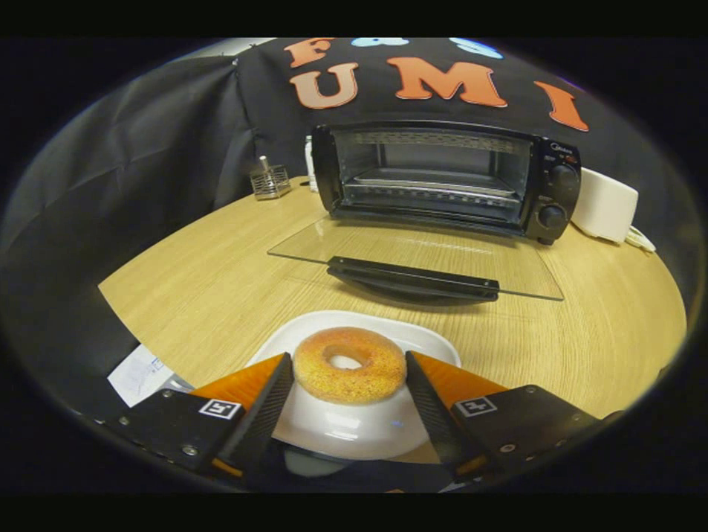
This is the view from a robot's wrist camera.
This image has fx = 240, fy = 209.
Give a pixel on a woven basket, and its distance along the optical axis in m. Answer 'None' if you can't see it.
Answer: None
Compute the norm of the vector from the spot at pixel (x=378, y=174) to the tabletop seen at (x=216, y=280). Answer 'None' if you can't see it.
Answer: 0.312 m
